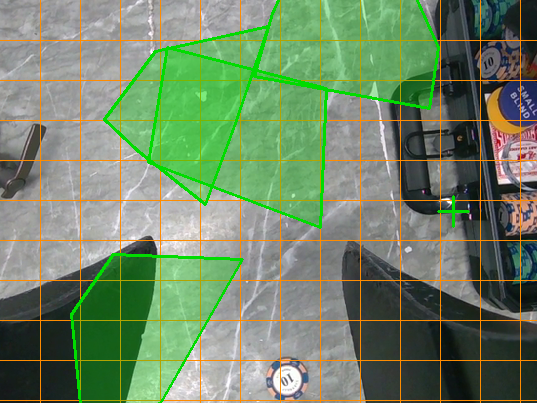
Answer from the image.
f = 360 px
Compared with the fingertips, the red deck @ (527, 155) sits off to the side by 26 cm right.
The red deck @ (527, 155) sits 35 cm from the camera.
